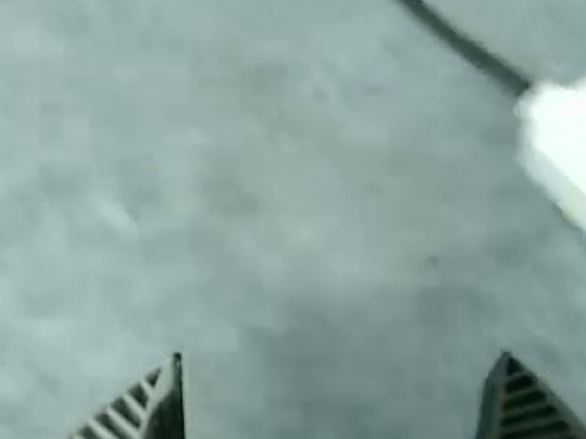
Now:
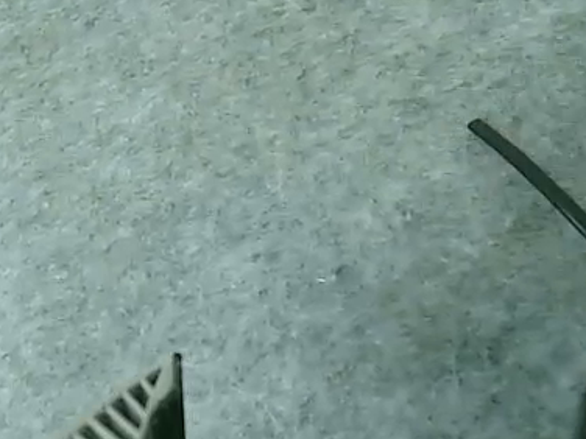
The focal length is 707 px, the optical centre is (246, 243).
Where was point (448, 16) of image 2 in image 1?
out of view
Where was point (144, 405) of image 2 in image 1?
on the gripper
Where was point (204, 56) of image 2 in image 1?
out of view
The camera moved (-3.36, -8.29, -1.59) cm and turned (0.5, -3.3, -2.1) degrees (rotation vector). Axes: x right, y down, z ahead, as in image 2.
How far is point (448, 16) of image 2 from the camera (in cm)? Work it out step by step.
Match in image 1: out of view, so can't triangulate
Estimated depth ≈ 22.0 cm
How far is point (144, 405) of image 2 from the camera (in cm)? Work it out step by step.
Match in image 1: it moves with the camera, so can't triangulate
Estimated depth ≈ 11.3 cm
